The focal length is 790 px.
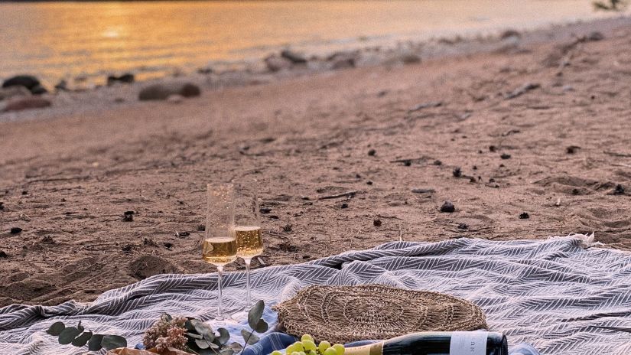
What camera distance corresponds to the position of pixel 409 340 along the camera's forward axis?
3590 millimetres

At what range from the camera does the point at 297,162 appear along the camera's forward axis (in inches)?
373

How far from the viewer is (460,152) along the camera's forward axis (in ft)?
30.4

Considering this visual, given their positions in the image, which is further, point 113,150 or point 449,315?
point 113,150

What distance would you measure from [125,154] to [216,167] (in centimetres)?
294

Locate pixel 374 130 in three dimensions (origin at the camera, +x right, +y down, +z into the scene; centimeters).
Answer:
(84, -67, 1127)

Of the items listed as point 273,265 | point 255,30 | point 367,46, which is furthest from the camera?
point 255,30

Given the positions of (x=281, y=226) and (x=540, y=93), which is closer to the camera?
(x=281, y=226)

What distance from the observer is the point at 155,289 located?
523 centimetres

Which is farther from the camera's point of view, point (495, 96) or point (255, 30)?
point (255, 30)

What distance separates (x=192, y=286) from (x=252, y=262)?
76cm

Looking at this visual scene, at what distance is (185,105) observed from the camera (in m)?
20.9

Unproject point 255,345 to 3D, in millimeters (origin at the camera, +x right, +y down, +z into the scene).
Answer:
(-311, 864, 4059)

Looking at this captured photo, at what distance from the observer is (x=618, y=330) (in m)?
4.39

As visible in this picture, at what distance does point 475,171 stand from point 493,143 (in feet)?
4.26

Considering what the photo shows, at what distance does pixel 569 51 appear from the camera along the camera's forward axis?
16438mm

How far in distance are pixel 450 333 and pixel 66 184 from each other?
647 cm

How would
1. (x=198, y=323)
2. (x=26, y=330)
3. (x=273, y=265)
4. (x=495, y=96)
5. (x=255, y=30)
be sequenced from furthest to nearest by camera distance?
(x=255, y=30)
(x=495, y=96)
(x=273, y=265)
(x=26, y=330)
(x=198, y=323)

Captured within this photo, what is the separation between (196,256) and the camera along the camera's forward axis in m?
6.19

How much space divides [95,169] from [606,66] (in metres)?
8.43

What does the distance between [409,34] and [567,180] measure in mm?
48072

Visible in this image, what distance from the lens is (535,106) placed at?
37.0 feet

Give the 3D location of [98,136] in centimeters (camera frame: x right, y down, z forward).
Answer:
(-450, -85, 1634)
